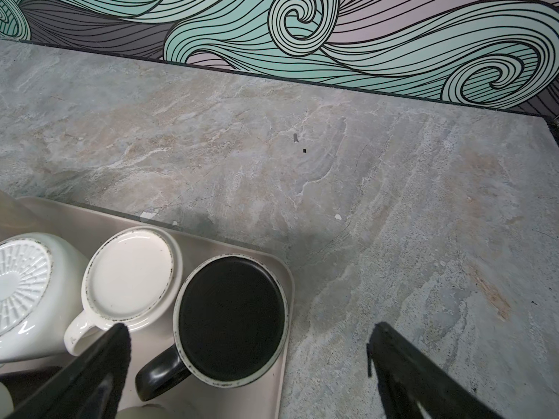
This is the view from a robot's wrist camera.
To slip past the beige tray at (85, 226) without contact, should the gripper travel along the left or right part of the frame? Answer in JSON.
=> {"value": "right"}
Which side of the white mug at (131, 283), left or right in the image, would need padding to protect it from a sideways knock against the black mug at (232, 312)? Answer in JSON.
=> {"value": "right"}
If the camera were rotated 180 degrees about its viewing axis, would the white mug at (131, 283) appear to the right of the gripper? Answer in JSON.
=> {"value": "yes"}
